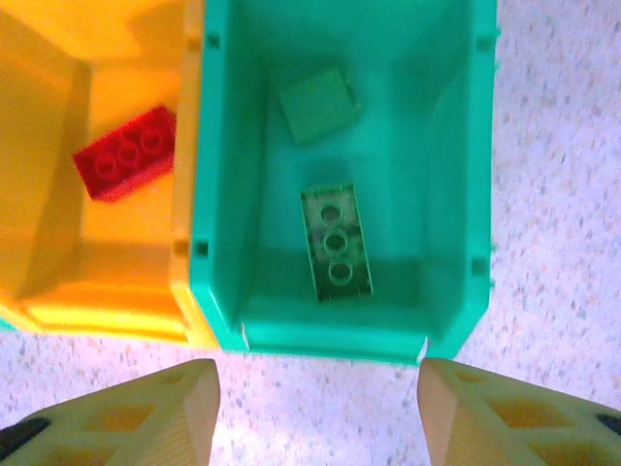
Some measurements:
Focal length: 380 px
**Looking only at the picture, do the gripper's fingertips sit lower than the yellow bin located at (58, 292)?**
Yes.

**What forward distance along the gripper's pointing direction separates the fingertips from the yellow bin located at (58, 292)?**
112 mm more.

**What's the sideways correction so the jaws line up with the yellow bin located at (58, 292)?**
Roughly 148 mm left.

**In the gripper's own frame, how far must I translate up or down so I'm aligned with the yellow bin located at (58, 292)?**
You'd move 53 mm down.

